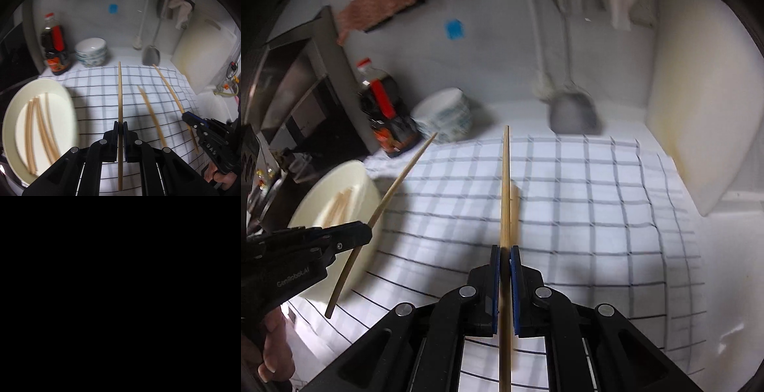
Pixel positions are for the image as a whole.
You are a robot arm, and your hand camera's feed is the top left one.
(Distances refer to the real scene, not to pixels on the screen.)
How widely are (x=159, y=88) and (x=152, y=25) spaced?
29.4 cm

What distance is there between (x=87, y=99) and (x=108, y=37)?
0.29 meters

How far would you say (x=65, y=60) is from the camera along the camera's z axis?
28.7 centimetres

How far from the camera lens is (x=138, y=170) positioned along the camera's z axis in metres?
0.18

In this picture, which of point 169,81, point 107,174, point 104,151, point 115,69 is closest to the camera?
point 104,151

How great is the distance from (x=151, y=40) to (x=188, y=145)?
1.546 feet

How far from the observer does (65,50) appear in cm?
26.1

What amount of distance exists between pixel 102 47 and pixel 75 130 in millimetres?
273

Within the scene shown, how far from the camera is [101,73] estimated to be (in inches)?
12.43

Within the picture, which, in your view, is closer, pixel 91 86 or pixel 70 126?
pixel 70 126

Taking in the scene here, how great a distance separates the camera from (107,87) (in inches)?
11.78

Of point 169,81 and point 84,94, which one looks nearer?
point 84,94

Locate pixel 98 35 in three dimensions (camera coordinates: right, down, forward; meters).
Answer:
(-0.094, -0.282, 0.315)

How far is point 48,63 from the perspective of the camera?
0.844 ft

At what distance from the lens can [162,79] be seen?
346 millimetres

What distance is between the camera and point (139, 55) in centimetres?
42.8

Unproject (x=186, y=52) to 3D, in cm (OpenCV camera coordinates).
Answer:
(34.7, -25.4, 34.0)
